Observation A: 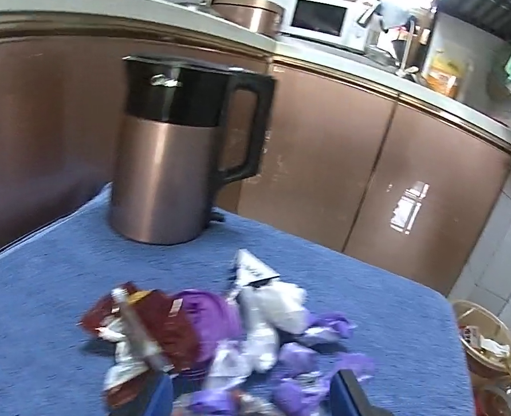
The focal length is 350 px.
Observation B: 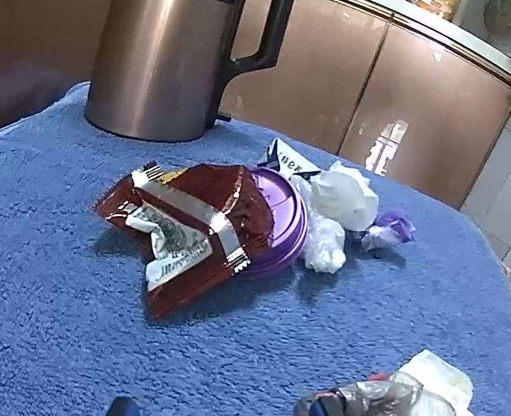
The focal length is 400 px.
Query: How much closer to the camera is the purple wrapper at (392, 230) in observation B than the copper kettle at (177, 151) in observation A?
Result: 0.087 m
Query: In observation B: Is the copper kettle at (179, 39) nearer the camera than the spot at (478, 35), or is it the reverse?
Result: the copper kettle at (179, 39)
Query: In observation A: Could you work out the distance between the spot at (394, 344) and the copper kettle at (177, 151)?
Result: 0.351 m
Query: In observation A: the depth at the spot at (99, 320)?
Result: 0.274 m
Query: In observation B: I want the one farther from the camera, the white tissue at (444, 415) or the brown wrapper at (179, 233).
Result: the brown wrapper
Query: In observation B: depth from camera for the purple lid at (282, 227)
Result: 0.250 m
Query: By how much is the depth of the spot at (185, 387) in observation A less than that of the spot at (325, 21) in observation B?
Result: 0.840 m
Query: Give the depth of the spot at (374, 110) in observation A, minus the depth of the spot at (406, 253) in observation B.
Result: 0.742 m
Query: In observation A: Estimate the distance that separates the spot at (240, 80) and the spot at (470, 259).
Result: 1.094 m
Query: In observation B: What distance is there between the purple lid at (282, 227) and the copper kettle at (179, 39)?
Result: 0.241 m
